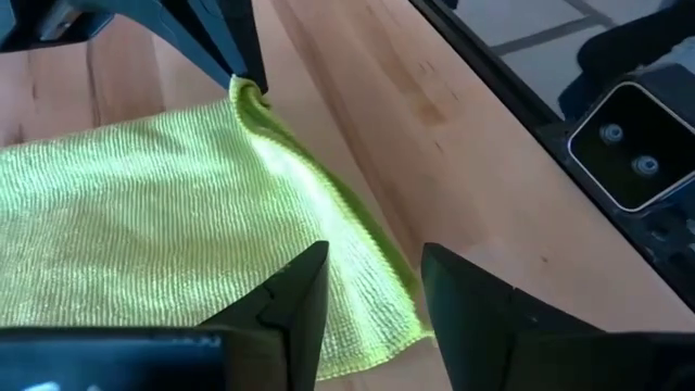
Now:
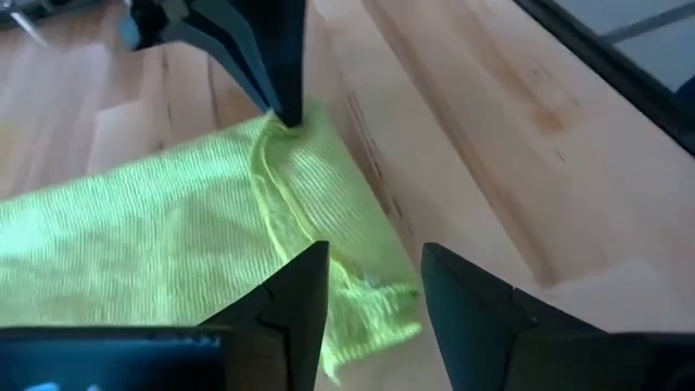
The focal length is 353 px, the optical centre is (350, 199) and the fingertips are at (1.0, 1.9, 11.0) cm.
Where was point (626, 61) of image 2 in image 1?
[507, 70]
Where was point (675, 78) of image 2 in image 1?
[548, 90]
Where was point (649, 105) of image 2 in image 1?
[520, 109]
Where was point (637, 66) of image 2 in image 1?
[517, 76]
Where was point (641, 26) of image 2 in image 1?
[521, 42]
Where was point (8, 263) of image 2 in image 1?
out of view
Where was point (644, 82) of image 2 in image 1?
[518, 89]
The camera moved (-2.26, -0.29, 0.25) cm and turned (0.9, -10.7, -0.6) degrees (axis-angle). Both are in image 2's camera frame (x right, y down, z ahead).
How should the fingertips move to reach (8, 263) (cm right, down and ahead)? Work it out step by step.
Same point in image 1: out of view, so can't triangulate
Depth by eye ≈ 18.4 cm
Right of the camera ≈ -18.1 cm
Down from the camera ≈ 3.4 cm
Offset = (right, down, depth) - fingertips = (-18.1, 3.4, 18.4) - (1.0, 1.9, 11.0) = (-19.1, 1.5, 7.4) cm
Would the fingertips close on that exact spot? no
